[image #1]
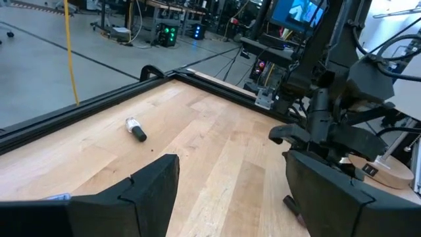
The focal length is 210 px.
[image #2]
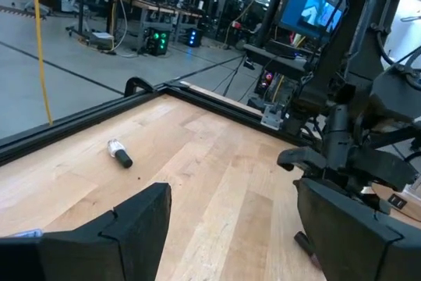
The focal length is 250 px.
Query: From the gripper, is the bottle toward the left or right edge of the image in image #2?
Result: left
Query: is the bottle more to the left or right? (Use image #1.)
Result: left
